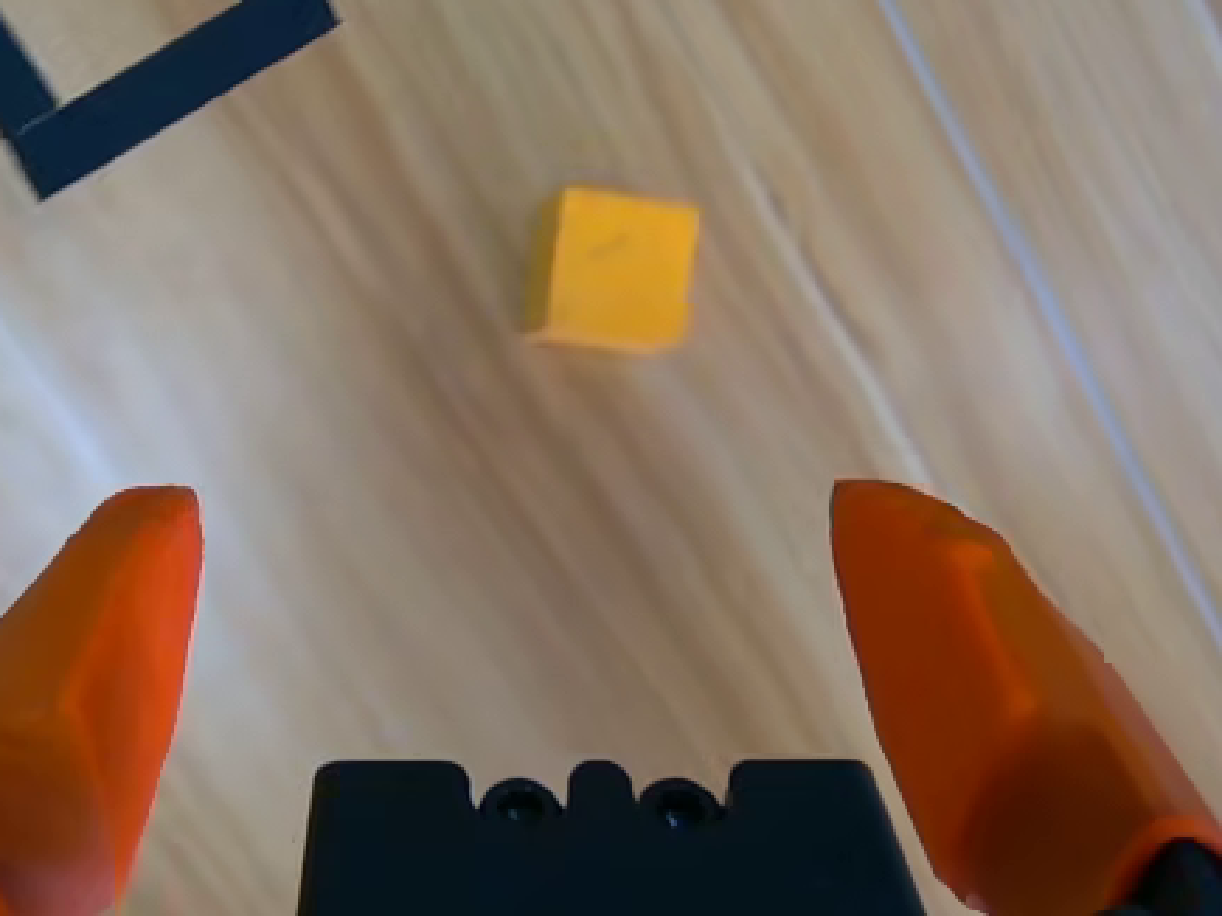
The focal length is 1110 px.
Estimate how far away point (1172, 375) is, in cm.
37.4
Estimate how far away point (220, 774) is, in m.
0.34
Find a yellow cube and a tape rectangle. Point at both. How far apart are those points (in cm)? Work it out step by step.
Yellow cube: at (616, 268), depth ~ 30.2 cm
Tape rectangle: at (186, 99), depth ~ 31.9 cm
Difference in the image plane ~ 13.3 cm
Depth difference = 31.9 - 30.2 = 1.7 cm
Total distance = sqrt(difference in the image plane**2 + depth difference**2) = sqrt(13.3**2 + 1.7**2) = 13.4 cm
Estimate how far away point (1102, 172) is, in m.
0.36
